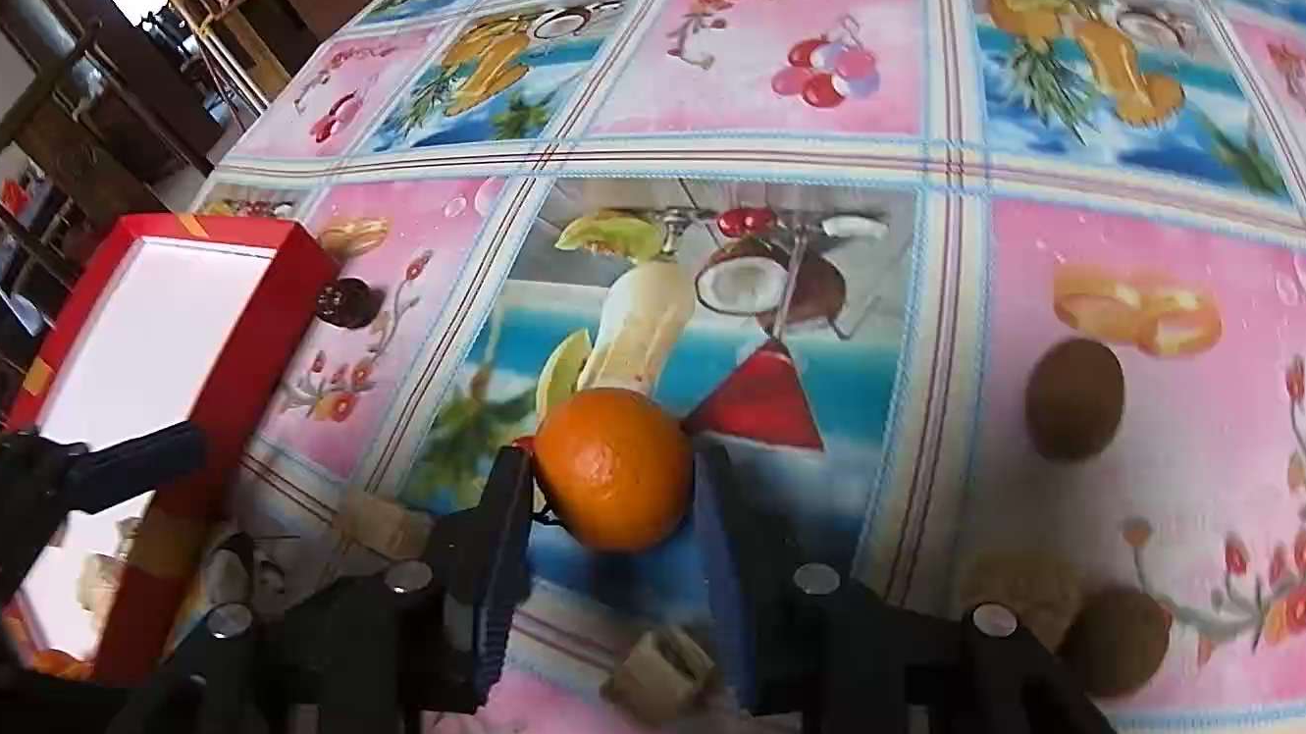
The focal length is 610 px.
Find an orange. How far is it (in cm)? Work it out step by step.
Pixel: (611, 457)
Edge pixels: (561, 403), (671, 532)
Size in pixels = sqrt((671 - 561)**2 + (532 - 403)**2) = 170 px
Actual size ~ 3.4 cm
Depth = focal length * actual size / size in pixels = 610 * 3.4 / 170 = 12.2 cm
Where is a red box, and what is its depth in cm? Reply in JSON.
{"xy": [185, 316], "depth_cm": 26.3}
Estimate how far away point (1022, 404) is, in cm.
11.2
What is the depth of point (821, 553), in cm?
11.4
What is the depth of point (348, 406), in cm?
19.2
